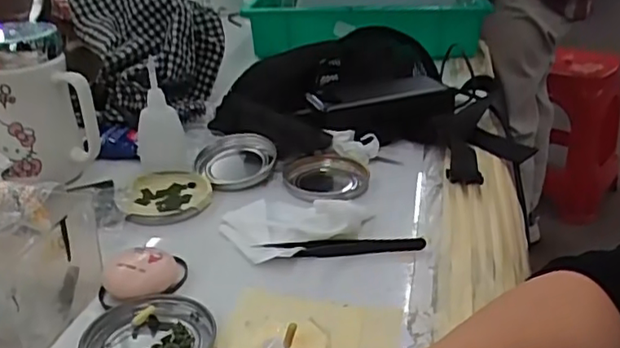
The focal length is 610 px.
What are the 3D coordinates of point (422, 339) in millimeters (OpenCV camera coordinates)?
(71, 104, 380)

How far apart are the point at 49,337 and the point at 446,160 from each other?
37.7 centimetres

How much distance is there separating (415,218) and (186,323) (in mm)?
210

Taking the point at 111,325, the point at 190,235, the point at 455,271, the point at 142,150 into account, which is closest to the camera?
the point at 111,325

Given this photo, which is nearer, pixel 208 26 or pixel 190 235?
pixel 190 235

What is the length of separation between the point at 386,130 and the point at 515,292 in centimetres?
31.4

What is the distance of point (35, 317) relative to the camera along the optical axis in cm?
37.1

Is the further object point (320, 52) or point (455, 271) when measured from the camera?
point (320, 52)

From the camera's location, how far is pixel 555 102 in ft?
6.008

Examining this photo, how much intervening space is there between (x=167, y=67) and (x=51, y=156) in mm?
177

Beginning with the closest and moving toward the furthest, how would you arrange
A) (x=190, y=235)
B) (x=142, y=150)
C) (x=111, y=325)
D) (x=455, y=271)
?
1. (x=111, y=325)
2. (x=455, y=271)
3. (x=190, y=235)
4. (x=142, y=150)

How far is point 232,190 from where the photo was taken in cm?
55.4

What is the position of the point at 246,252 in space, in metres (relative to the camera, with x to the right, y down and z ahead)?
(-0.048, 0.059, 0.461)

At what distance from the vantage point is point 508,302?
0.328 m

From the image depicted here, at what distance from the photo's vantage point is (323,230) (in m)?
0.464

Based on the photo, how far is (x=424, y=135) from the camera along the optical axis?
2.068 feet

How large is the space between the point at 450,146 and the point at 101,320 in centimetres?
35.4

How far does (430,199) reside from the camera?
0.531 m

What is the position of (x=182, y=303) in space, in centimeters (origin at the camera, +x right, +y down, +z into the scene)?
(-8.5, 8.6, 40.4)

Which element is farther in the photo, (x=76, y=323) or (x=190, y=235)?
(x=190, y=235)

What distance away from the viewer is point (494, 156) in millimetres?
616

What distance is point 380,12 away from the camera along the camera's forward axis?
97.2 centimetres

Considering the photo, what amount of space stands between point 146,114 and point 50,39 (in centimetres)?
10.3
